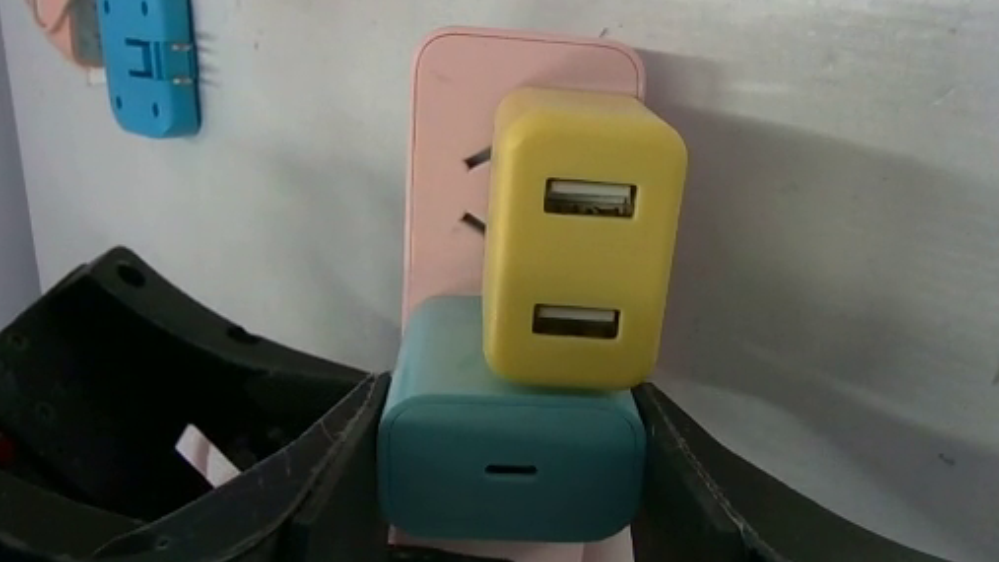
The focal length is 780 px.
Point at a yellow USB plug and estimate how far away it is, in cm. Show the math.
Location: (590, 166)
Edge pixels: (488, 232), (672, 248)
Size in the image = sqrt((672 - 488)^2 + (248 - 232)^2) = 185 px
Physical size: about 2.7 cm
Distance from the camera = focal length * physical size / size in the image = 780 * 2.7 / 185 = 11.4 cm
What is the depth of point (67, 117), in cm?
46.0
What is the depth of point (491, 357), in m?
0.120
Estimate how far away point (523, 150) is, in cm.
10.7
